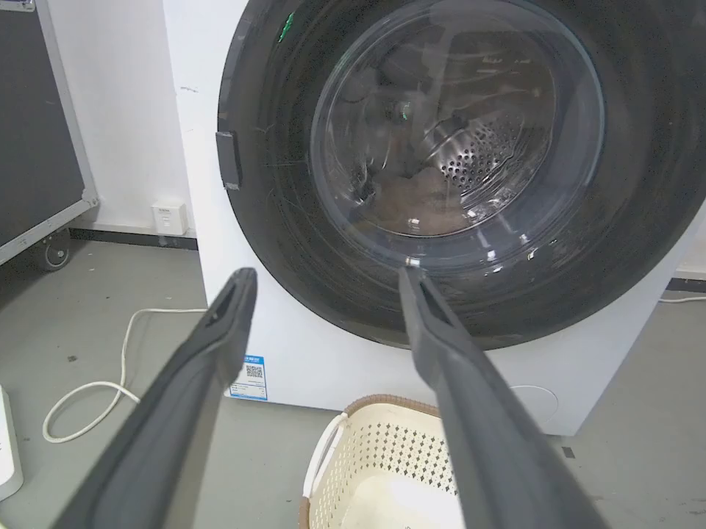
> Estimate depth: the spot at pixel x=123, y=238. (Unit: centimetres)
114.9 centimetres.
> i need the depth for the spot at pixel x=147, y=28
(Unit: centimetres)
82.9 centimetres.
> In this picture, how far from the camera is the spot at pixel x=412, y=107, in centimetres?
40.4 centimetres.
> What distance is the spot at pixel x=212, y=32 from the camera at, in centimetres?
34.7 centimetres.
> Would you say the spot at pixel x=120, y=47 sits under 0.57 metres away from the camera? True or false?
False.
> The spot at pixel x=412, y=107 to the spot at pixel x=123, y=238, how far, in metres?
1.121 metres.
